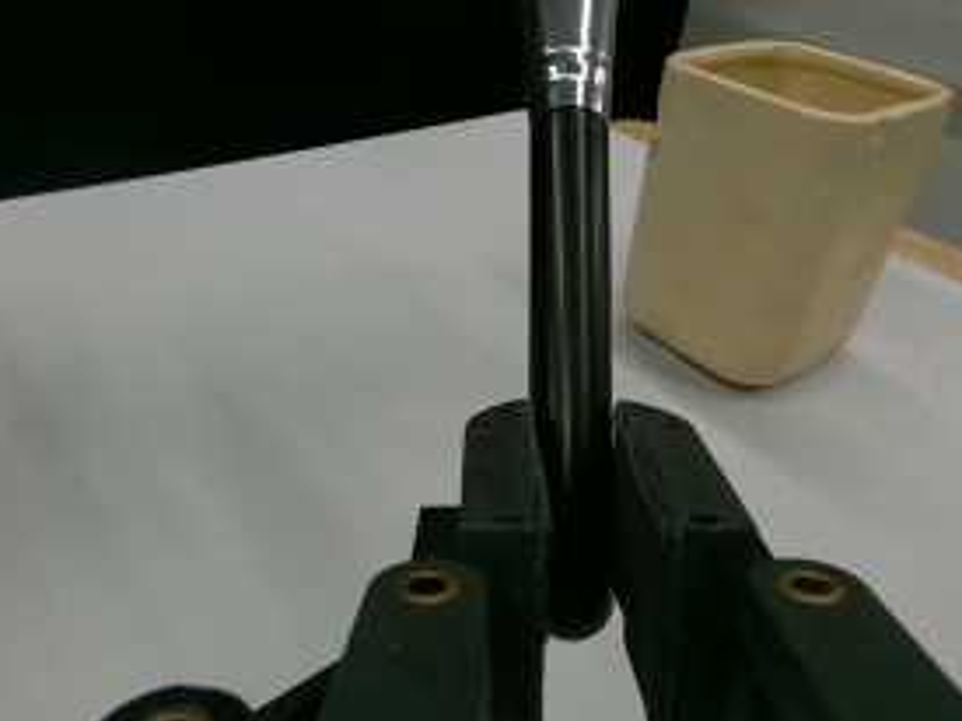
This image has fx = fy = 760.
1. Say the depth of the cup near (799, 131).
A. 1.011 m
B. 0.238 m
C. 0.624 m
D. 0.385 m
B
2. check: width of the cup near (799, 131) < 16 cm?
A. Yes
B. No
A
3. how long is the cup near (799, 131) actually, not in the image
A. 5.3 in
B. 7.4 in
A
